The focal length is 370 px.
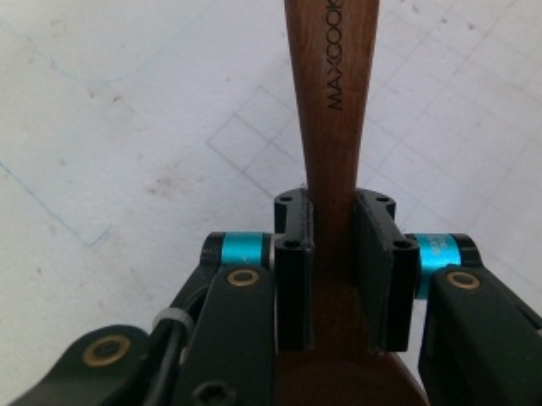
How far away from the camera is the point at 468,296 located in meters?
0.063

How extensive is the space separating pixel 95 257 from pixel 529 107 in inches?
8.49

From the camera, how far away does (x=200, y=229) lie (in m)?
0.168

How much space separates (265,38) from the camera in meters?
0.196

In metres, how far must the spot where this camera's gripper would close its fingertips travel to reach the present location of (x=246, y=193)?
0.066

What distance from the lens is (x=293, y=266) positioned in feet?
0.247

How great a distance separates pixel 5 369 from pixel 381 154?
0.185m

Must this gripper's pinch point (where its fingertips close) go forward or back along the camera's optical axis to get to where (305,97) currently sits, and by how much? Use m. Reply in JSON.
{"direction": "back", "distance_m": 0.026}

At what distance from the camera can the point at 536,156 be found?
0.162 metres

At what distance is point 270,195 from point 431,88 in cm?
9.7

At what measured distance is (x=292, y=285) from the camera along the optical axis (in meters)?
0.076

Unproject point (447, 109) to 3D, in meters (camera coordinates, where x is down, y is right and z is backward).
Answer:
(-0.046, 0.087, -0.174)

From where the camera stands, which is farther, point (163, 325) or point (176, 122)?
point (176, 122)

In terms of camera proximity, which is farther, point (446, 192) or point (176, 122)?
point (176, 122)

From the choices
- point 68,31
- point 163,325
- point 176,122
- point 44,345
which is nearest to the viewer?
point 163,325

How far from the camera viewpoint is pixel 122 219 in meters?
0.173

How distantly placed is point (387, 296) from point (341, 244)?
22 mm

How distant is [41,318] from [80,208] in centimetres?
5.0

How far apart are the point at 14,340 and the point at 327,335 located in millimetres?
143

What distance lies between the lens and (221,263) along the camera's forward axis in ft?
0.271

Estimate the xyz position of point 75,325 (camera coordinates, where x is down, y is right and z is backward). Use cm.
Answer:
(5.2, -8.2, -16.0)

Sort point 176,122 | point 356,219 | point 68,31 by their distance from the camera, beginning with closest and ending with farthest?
1. point 356,219
2. point 176,122
3. point 68,31

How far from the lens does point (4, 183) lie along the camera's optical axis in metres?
0.184

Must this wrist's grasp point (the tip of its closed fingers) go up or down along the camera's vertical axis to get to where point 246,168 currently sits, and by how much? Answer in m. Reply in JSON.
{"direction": "up", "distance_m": 0.024}

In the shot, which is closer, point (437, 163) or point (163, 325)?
point (163, 325)

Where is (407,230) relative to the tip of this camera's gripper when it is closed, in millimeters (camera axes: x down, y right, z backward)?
(5, 43, -46)

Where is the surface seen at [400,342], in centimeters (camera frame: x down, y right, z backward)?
(3.0, 2.8, -7.7)
